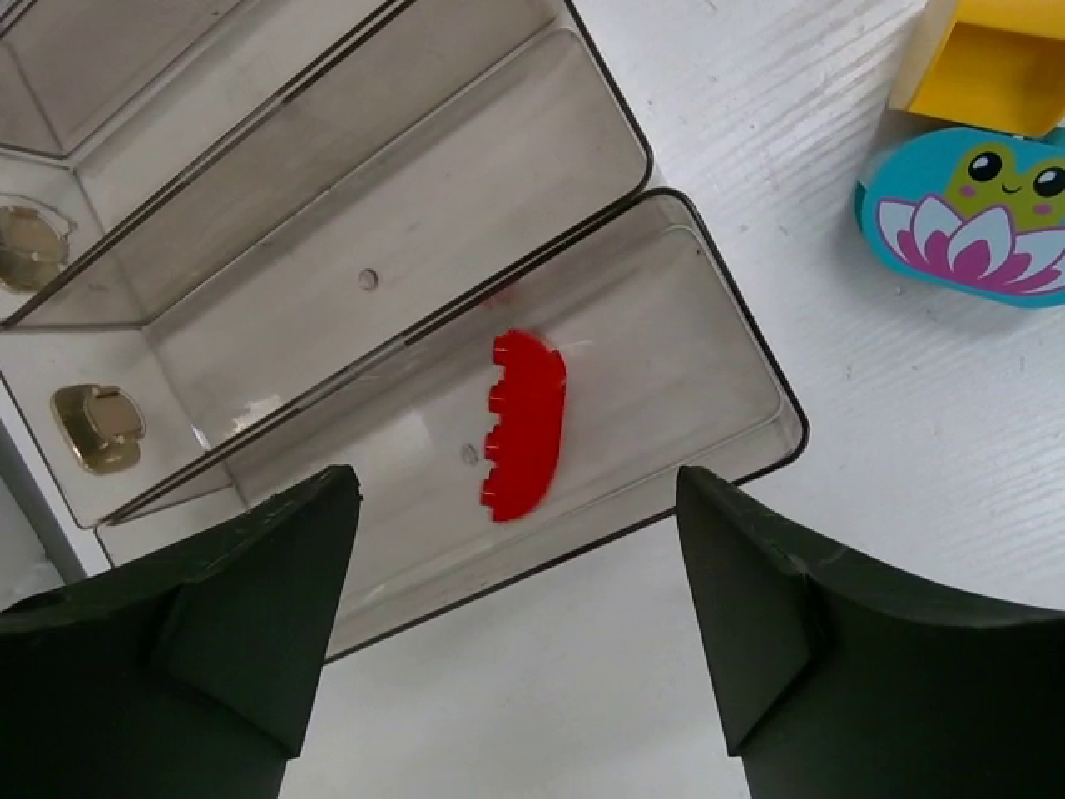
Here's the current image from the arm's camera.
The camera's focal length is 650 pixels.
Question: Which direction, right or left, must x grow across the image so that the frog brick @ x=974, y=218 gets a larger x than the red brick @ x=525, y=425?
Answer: right

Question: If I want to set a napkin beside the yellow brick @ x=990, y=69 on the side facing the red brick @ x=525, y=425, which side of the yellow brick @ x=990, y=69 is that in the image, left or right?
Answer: left

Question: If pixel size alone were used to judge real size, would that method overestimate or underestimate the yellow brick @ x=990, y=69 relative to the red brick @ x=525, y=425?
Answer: overestimate

